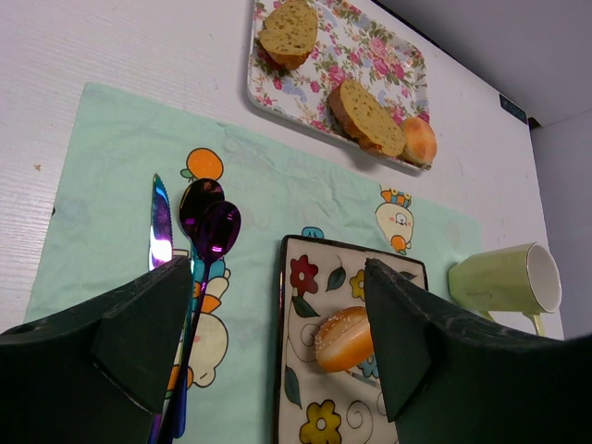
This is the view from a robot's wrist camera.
From where the picture was taken, the point at (273, 25) is about 40cm away.
From the lens, the point at (341, 318) is about 35cm away.
The picture puts the point at (307, 37) at a depth of 39cm.
From the viewpoint of this photo, the point at (203, 44) is 37cm away.
Of the point at (552, 232) and the point at (429, 109), the one farther from the camera is the point at (552, 232).
Measured from the camera, the point at (558, 154) is 78cm away.
